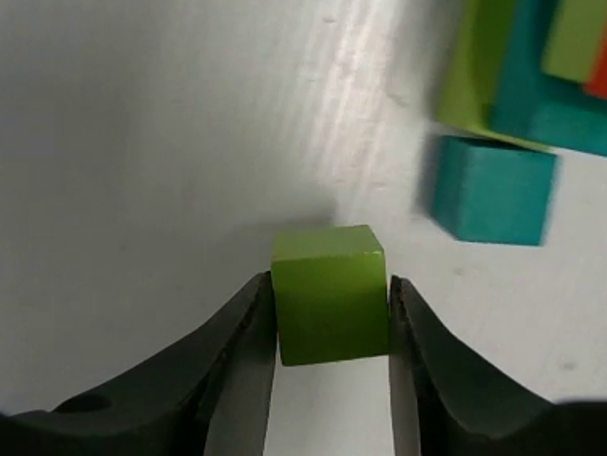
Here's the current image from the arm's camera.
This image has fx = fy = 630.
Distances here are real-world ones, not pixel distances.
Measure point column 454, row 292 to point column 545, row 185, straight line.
0.048 meters.
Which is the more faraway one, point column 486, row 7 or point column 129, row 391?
Point column 486, row 7.
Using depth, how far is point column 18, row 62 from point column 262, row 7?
0.062 meters.
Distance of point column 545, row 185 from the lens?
0.154 meters.
